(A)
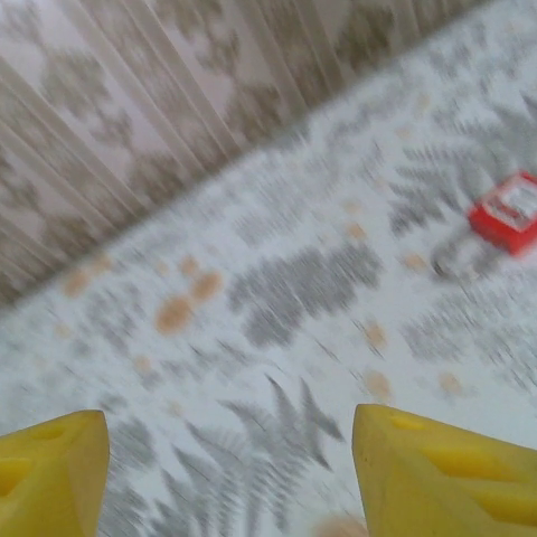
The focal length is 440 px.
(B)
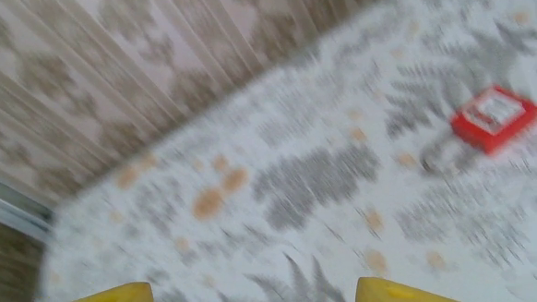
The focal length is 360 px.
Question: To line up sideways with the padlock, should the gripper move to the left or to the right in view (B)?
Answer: Right

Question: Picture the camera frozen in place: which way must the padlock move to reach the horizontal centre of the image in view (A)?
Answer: Left

